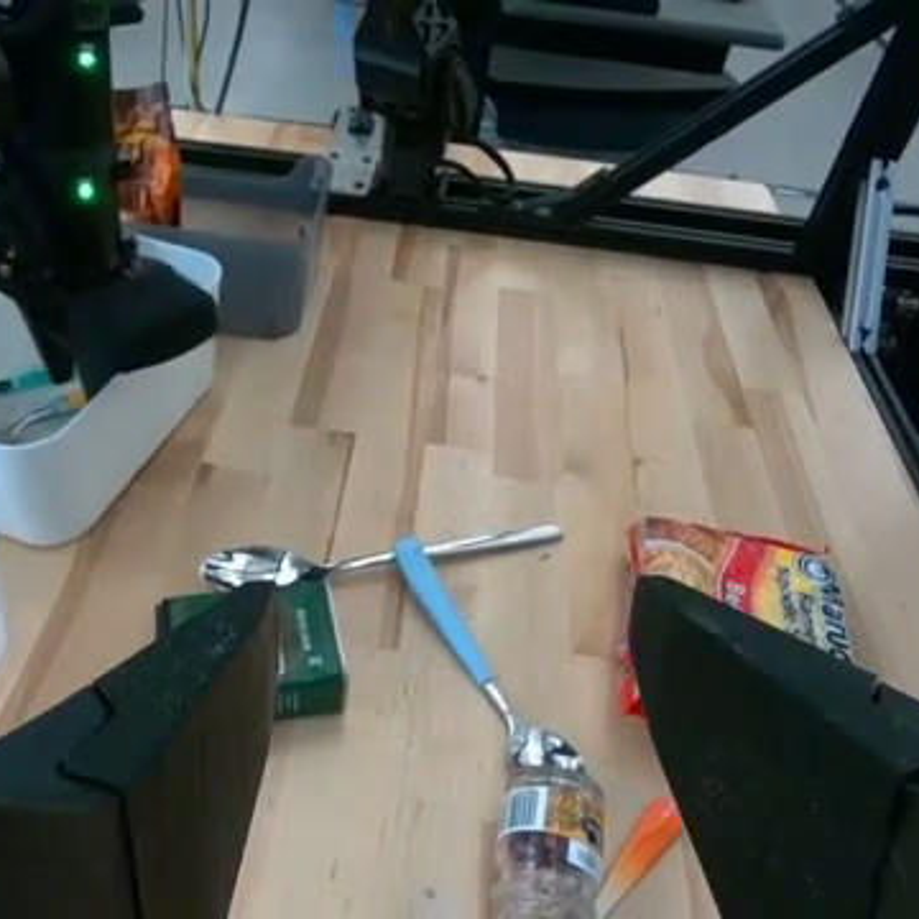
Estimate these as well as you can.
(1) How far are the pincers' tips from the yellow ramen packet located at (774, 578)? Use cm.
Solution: The fingertips are 36.3 cm from the yellow ramen packet located at (774, 578).
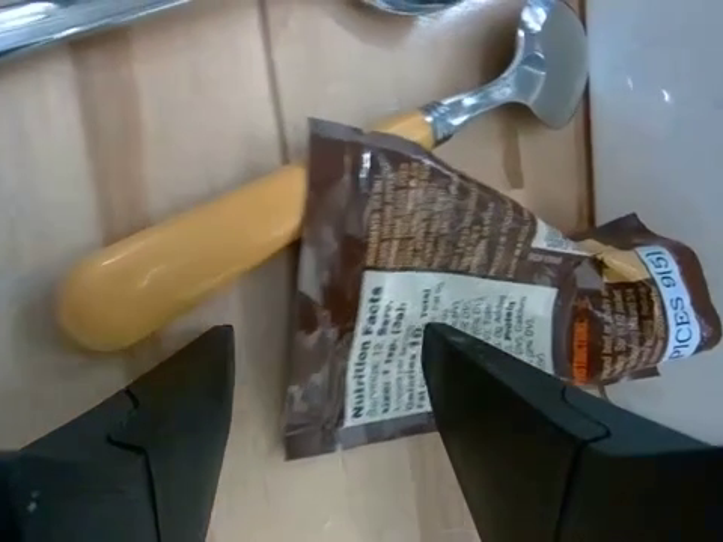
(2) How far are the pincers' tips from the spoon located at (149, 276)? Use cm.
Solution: The fingertips are 4.4 cm from the spoon located at (149, 276).
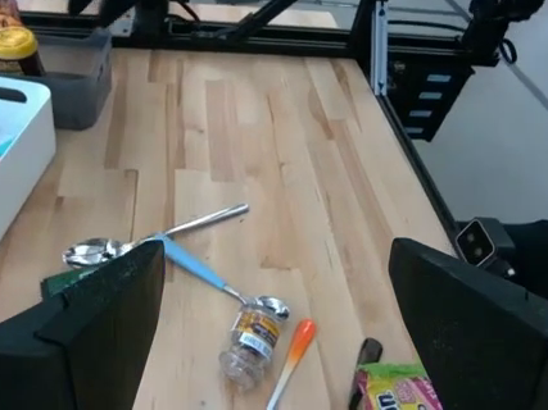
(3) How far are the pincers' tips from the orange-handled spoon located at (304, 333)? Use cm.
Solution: The fingertips are 29.9 cm from the orange-handled spoon located at (304, 333).
